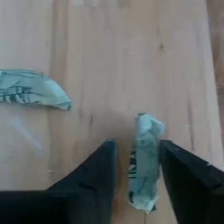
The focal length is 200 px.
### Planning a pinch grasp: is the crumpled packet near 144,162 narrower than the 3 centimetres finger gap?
Yes

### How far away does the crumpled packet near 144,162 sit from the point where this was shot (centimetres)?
Around 8.6 centimetres

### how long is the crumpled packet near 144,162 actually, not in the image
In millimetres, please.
Around 40 millimetres

